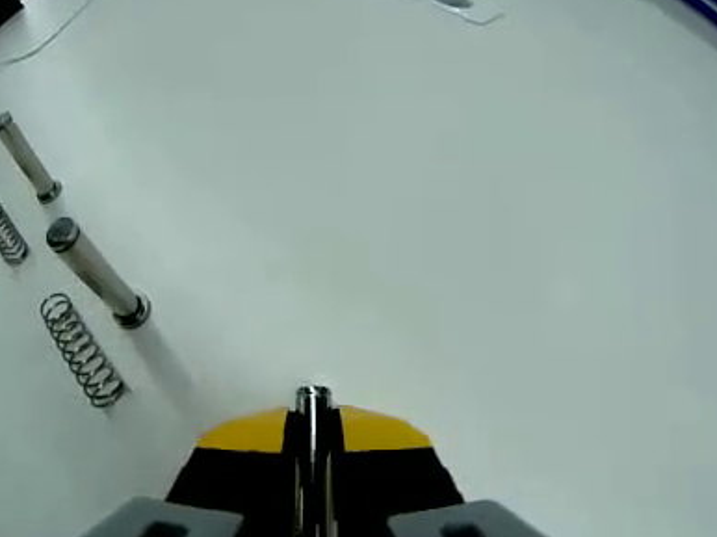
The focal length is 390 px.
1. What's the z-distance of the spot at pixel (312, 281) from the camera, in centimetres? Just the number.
15.4
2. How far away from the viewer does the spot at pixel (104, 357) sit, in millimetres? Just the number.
126
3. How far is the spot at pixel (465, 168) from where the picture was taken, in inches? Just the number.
7.5
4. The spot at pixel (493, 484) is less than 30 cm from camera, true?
yep
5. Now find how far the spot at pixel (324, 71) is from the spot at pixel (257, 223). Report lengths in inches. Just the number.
4.9
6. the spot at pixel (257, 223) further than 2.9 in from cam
yep
